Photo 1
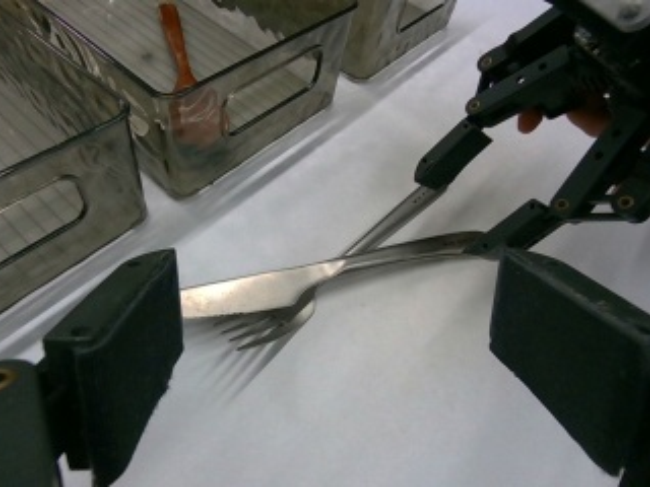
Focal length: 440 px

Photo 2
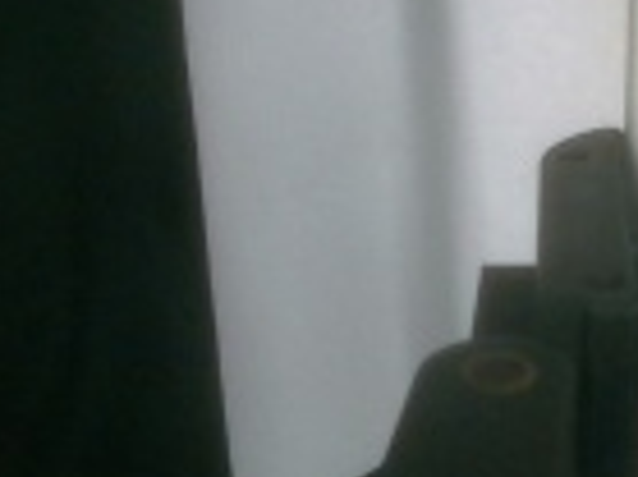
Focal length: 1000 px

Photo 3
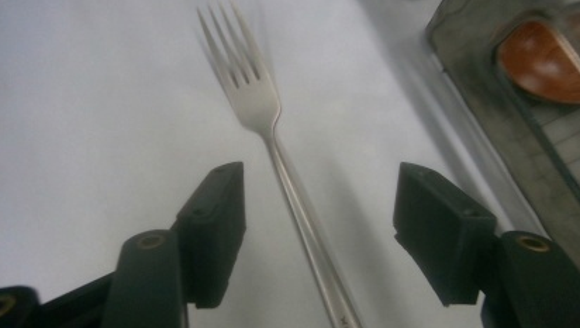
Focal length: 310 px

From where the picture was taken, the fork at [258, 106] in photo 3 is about six inches away.
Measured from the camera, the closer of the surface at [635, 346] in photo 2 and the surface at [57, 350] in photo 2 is the surface at [635, 346] in photo 2.
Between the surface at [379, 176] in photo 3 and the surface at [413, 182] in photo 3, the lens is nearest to the surface at [413, 182] in photo 3.
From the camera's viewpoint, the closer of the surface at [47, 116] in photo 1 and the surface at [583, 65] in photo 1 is the surface at [583, 65] in photo 1.
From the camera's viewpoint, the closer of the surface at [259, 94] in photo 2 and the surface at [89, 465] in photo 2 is the surface at [259, 94] in photo 2.
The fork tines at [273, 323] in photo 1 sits nine inches from the camera.
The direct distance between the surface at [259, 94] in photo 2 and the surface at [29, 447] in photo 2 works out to four inches.
